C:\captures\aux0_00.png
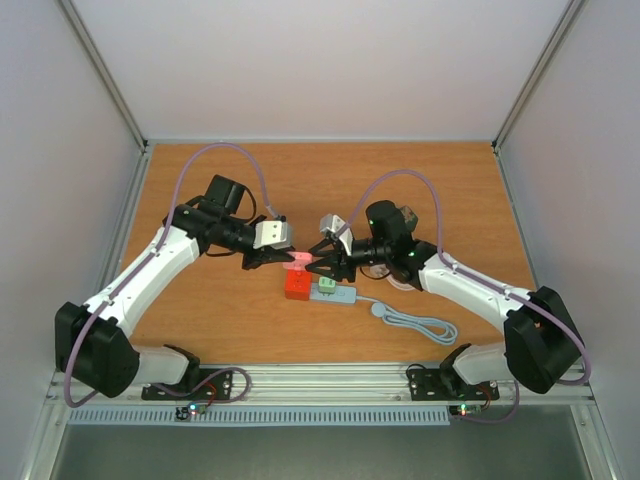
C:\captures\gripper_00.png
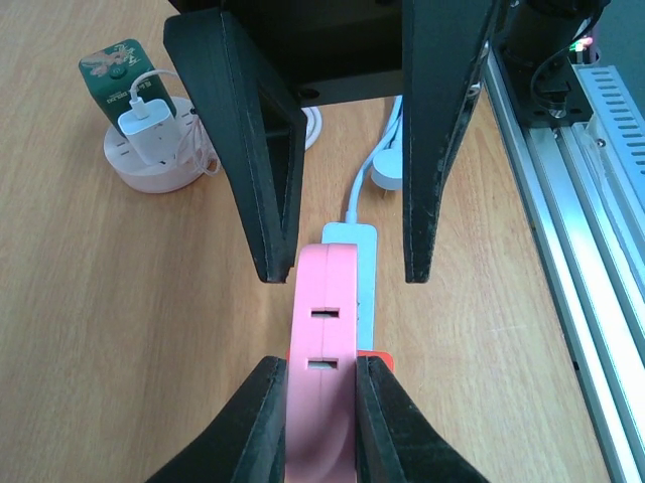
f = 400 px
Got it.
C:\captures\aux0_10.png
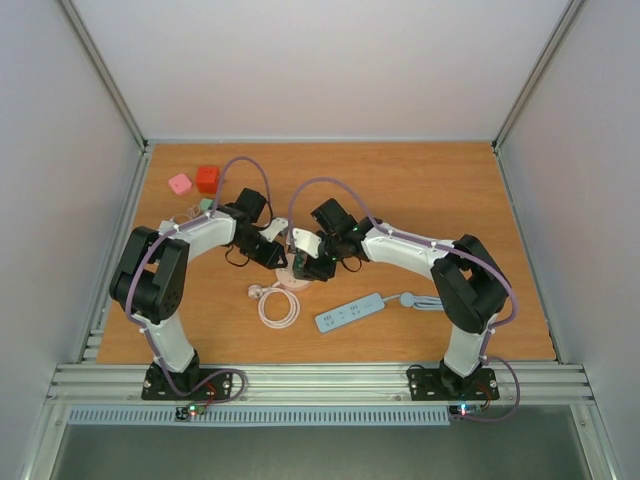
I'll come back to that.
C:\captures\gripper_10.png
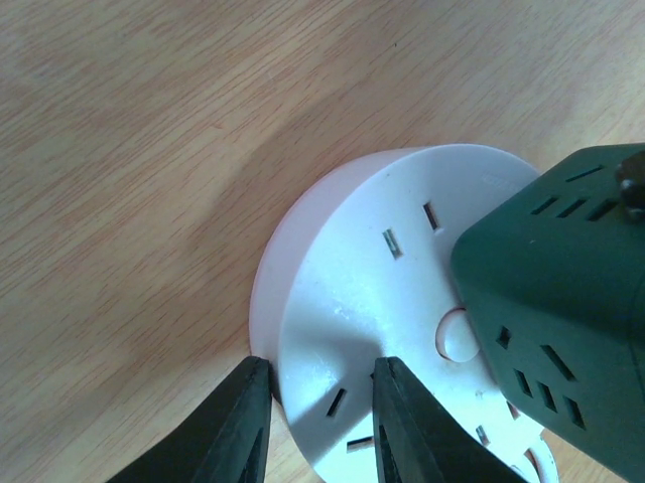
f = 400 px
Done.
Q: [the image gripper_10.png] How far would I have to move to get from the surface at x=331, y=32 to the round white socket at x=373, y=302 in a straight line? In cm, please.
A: The direct distance between the surface at x=331, y=32 and the round white socket at x=373, y=302 works out to 7.6 cm.
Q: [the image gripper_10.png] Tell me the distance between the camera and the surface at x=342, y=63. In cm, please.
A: The surface at x=342, y=63 lies at roughly 11.3 cm from the camera.
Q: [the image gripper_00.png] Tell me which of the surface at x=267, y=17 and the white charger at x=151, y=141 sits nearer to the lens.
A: From the camera's viewpoint, the closer of the surface at x=267, y=17 and the white charger at x=151, y=141 is the surface at x=267, y=17.
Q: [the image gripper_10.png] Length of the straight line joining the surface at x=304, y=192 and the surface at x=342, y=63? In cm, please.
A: As the crow flies, the surface at x=304, y=192 to the surface at x=342, y=63 is 3.9 cm.
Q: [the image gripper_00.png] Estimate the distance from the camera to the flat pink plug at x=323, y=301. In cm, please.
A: The distance from the camera to the flat pink plug at x=323, y=301 is 10.3 cm.
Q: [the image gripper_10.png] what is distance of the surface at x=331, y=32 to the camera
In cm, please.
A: The estimated depth of the surface at x=331, y=32 from the camera is 11.1 cm.
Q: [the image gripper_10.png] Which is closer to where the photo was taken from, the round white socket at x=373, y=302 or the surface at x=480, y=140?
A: Between the surface at x=480, y=140 and the round white socket at x=373, y=302, the nearer to the camera turns out to be the round white socket at x=373, y=302.
